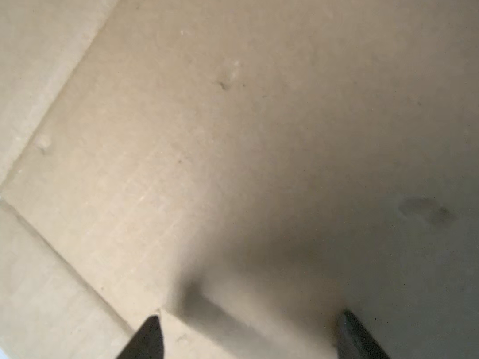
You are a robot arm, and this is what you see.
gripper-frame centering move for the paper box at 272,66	right by 0.4 in, then up by 2.8 in
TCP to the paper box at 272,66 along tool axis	1.0 in
